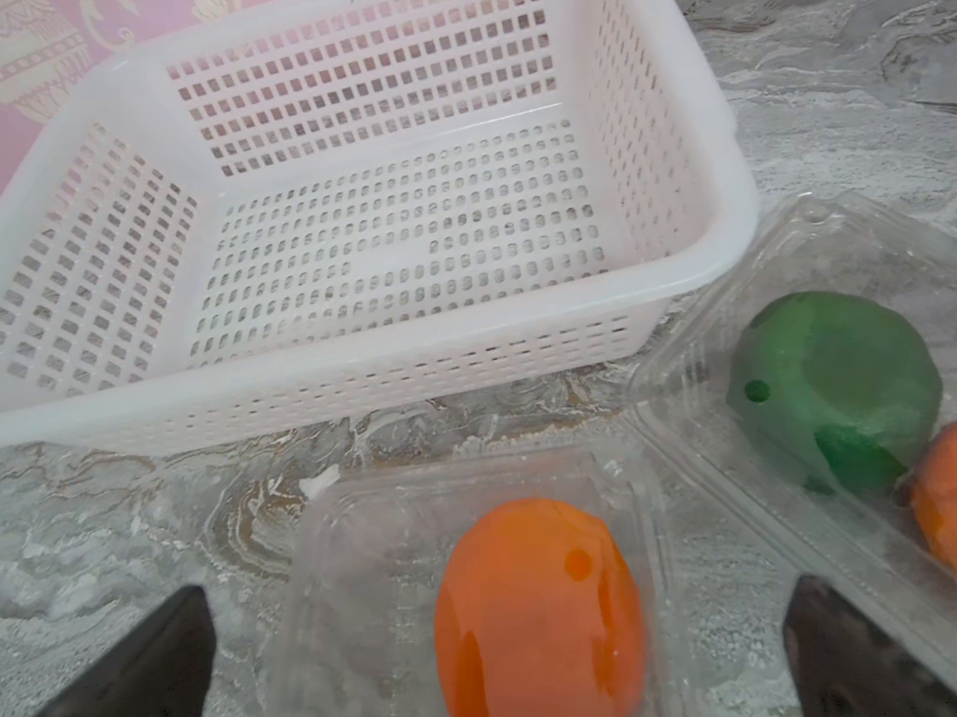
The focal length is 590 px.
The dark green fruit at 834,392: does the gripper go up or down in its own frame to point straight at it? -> Move down.
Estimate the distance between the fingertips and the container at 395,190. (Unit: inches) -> Around 12.9 inches to the container at 395,190.
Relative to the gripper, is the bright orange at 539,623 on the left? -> nope
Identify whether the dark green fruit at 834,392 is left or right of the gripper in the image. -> Right, that's it.
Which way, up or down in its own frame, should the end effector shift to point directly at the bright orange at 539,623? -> The gripper should go down.
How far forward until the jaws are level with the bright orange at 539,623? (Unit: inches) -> 1.9 inches.
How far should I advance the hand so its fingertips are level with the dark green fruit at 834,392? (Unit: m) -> Looks like 0.106 meters.
